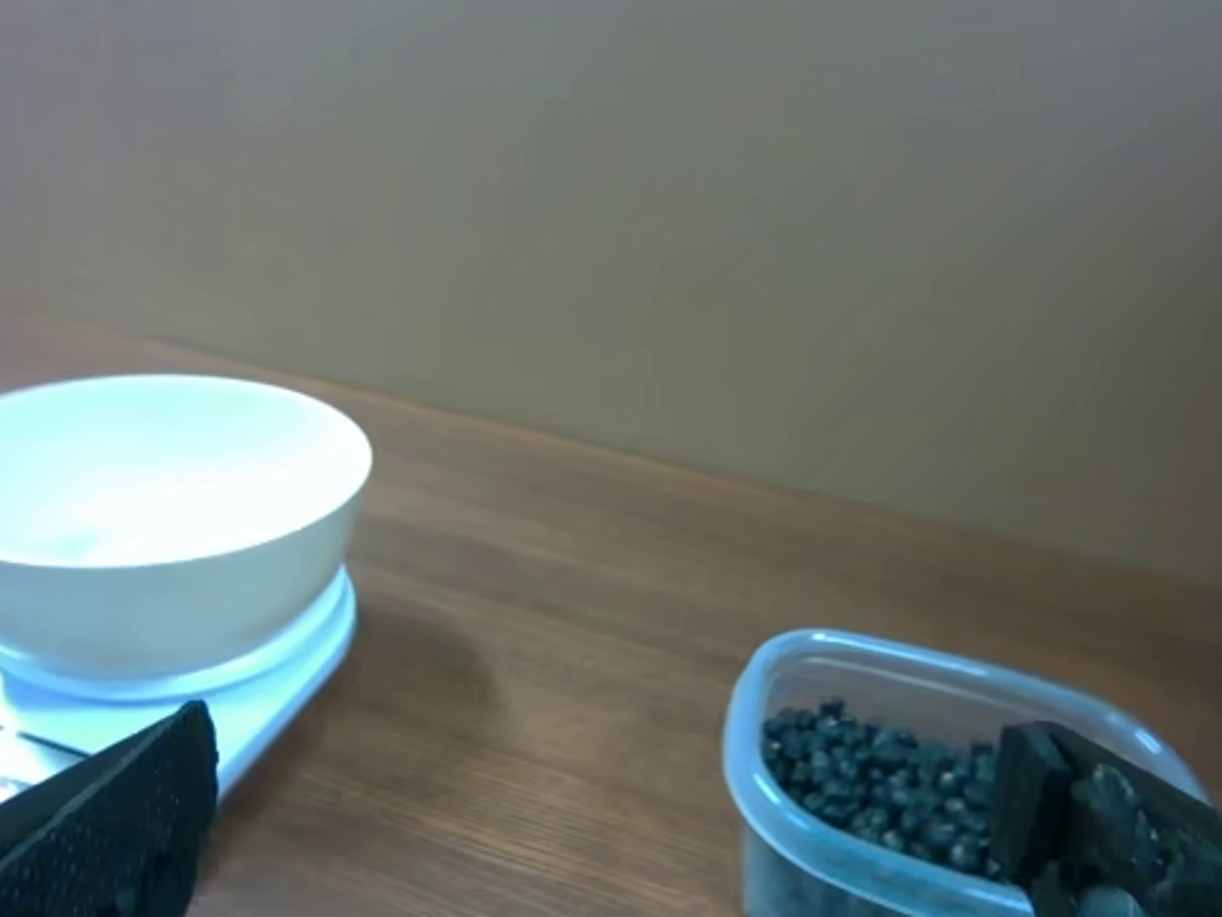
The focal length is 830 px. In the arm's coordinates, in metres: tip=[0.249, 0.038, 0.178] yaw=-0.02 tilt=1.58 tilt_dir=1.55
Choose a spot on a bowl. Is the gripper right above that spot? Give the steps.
Bowl: at (126, 508)
Where the gripper would land: below the picture
Gap right in the picture ≈ -0.213 m
Gap up in the picture ≈ 0.267 m
Picture right, in the arm's axes = (cos(yaw), sin(yaw)) = (cos(-0.02), sin(-0.02)) = (1.000, -0.020)
Picture up, in the arm's axes = (-sin(yaw), cos(yaw)) = (0.020, 1.000)
Move = gap right · picture right + gap up · picture up = -0.213 · (1.000, -0.020) + 0.267 · (0.020, 1.000) = (-0.208, 0.271) m
Goal = tip + move = (0.249, 0.038) + (-0.208, 0.271) = (0.041, 0.309) m
Length of the move = √((-0.208)² + 0.271²) = 0.342 m
Lined up (within 0.02 m)? 0.342 ≥ 0.02, so no
